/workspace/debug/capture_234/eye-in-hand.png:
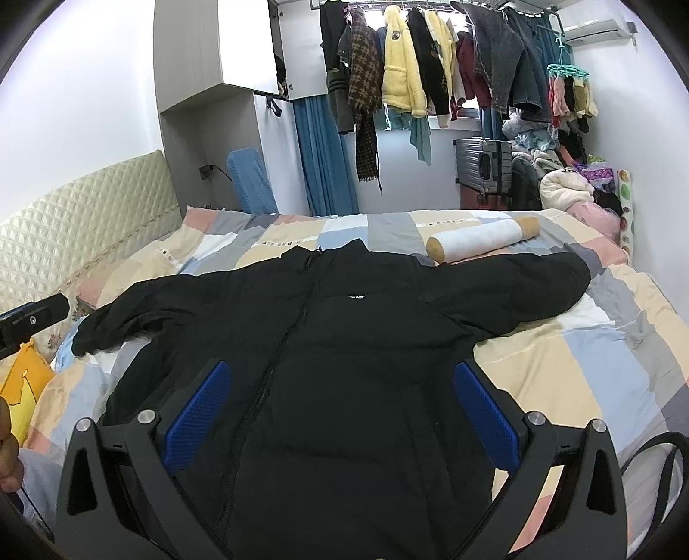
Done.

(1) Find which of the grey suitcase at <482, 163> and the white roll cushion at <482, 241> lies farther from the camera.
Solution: I'd go with the grey suitcase.
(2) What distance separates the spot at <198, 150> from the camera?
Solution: I'd say 139.8 centimetres.
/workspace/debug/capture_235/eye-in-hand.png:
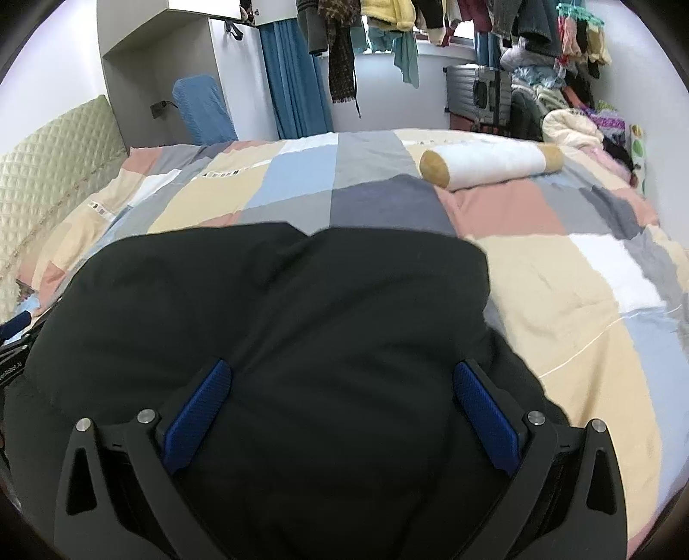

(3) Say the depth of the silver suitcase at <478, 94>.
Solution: Somewhere near 116.0 centimetres.
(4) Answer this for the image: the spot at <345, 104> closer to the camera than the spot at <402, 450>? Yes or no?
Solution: no
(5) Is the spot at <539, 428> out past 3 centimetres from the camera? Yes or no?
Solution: yes
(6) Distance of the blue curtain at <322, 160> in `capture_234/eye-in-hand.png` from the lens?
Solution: About 211.1 centimetres.
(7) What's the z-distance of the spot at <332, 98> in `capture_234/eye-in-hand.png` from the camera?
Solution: 143.8 centimetres from the camera.
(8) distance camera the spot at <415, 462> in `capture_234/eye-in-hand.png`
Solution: 21.4 centimetres from the camera.
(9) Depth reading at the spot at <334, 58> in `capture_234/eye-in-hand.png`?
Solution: The depth is 112.3 centimetres.
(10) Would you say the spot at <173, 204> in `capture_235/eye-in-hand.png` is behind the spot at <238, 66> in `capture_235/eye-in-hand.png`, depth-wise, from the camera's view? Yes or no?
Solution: no
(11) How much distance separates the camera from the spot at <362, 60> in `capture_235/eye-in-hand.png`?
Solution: 148.2 centimetres, roughly.
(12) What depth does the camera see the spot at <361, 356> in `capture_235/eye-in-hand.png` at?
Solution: It's about 10.1 centimetres away.
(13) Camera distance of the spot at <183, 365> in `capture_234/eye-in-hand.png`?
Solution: Close to 37.7 centimetres.
